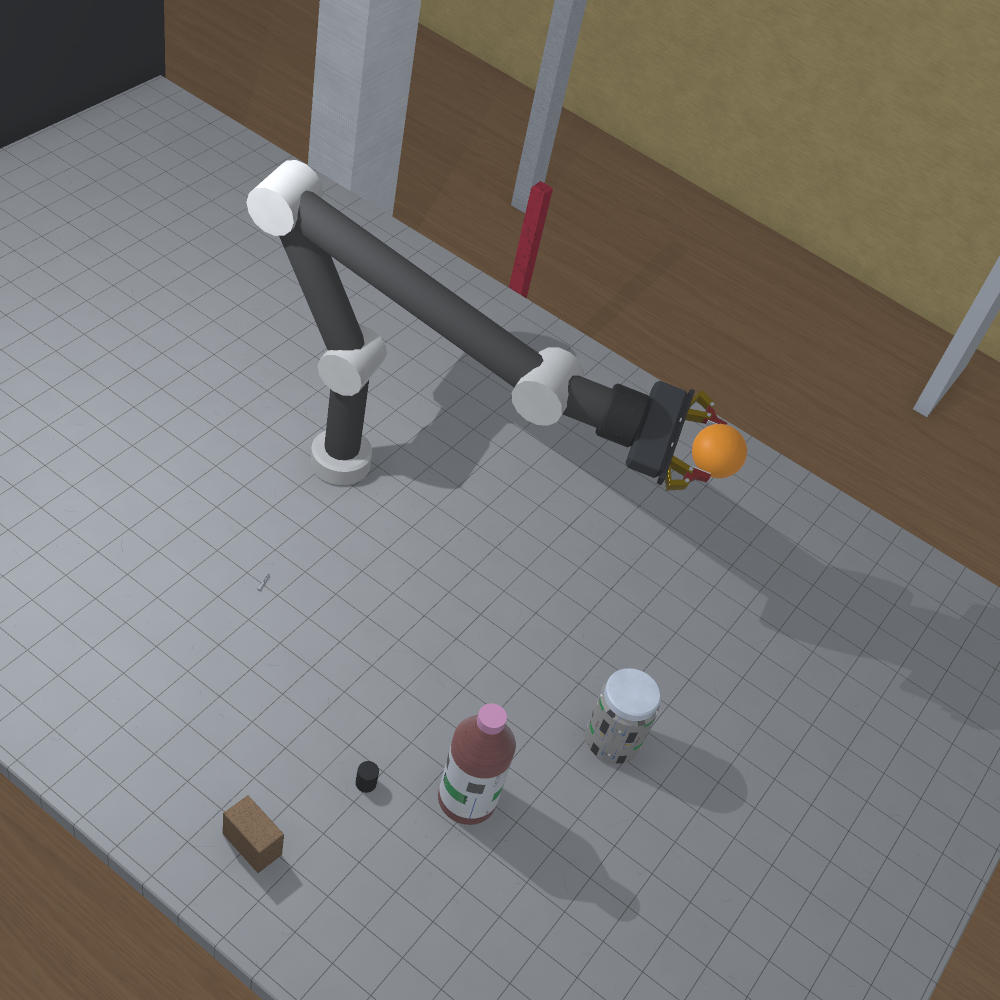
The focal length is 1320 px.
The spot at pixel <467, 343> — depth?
The distance from the camera to the spot at pixel <467, 343> is 1.51 meters.
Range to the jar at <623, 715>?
From the look of it, the jar at <623, 715> is 1.50 meters from the camera.
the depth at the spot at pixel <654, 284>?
The camera sees the spot at pixel <654, 284> at a depth of 3.63 meters.
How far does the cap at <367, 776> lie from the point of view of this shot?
Seen from the camera, the cap at <367, 776> lies at a depth of 1.48 meters.
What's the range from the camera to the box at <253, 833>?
Measured from the camera, the box at <253, 833> is 1.39 meters away.
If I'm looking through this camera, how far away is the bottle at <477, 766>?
The bottle at <477, 766> sits 1.40 meters from the camera.
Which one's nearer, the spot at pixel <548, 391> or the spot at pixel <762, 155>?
Looking at the spot at pixel <548, 391> and the spot at pixel <762, 155>, what sits nearer the lens is the spot at pixel <548, 391>.
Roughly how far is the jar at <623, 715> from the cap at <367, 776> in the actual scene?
The distance of the jar at <623, 715> from the cap at <367, 776> is about 0.30 meters.
